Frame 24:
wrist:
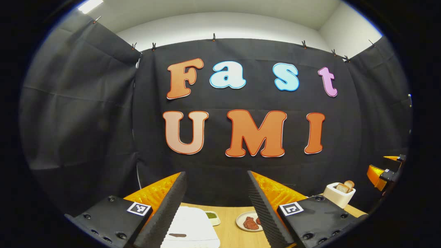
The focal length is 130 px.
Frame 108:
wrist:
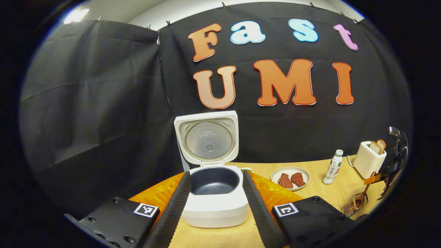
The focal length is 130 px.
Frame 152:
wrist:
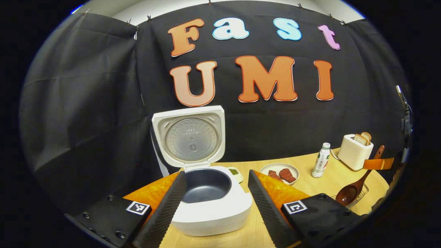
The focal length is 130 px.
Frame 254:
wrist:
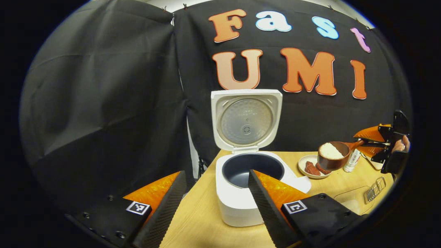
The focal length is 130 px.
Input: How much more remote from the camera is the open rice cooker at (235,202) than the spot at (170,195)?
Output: Around 143 mm
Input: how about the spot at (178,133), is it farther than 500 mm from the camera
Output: Yes
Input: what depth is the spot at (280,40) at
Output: Around 566 mm
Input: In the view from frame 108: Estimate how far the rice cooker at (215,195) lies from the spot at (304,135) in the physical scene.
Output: Around 626 mm
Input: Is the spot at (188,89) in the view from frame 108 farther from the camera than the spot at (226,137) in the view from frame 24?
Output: Yes
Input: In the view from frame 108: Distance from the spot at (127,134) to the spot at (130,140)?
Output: Around 49 mm
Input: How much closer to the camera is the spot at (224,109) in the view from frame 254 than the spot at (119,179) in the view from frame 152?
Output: 150 mm
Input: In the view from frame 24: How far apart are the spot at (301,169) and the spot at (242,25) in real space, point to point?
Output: Around 1335 mm
